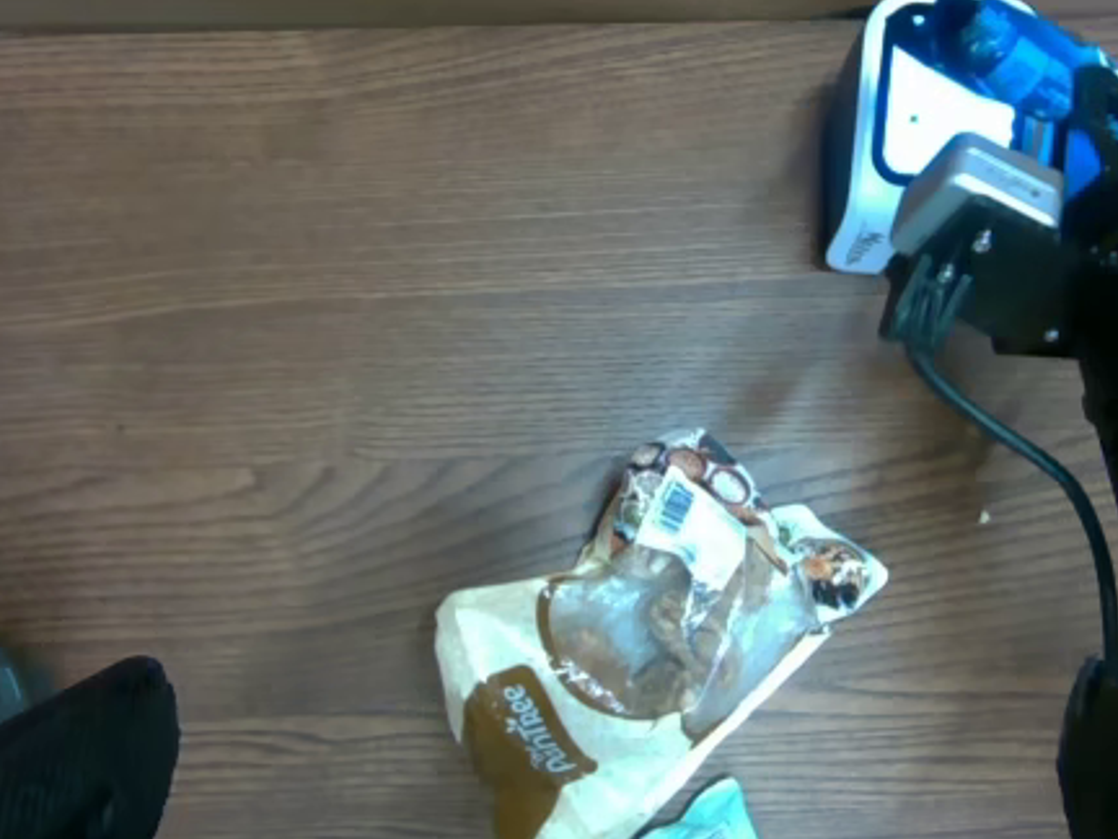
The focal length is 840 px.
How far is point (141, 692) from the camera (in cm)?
8.5
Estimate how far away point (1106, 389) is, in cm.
28.5
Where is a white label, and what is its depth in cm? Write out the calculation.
Location: (692, 526)
Endpoints: (652, 501), (740, 560)
Apparent size = √((740 − 652)² + (560 − 501)²) = 106 px
Actual size ≈ 5.0 cm
Depth = focal length × actual size / apparent size = 840 × 5.0 / 106 = 39.6 cm
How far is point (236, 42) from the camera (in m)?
0.479
